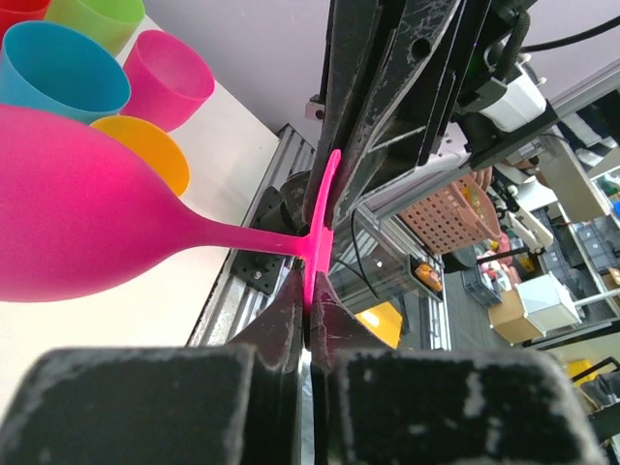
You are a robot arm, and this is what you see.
Is pixel x=191, y=164 nearer the camera than pixel x=175, y=166, or is it the reverse?
Pixel x=175, y=166
Is pixel x=199, y=196 nearer the camera than pixel x=135, y=225, or is it the reverse?
Pixel x=135, y=225
Is pixel x=371, y=131 nearer the camera than pixel x=99, y=106, or is it the reverse?
Pixel x=371, y=131
Is pixel x=520, y=123 less than 100 centimetres away from where the picture was taken?
Yes
Say how far pixel x=371, y=131 is from pixel x=520, y=123. Round it.
42 centimetres
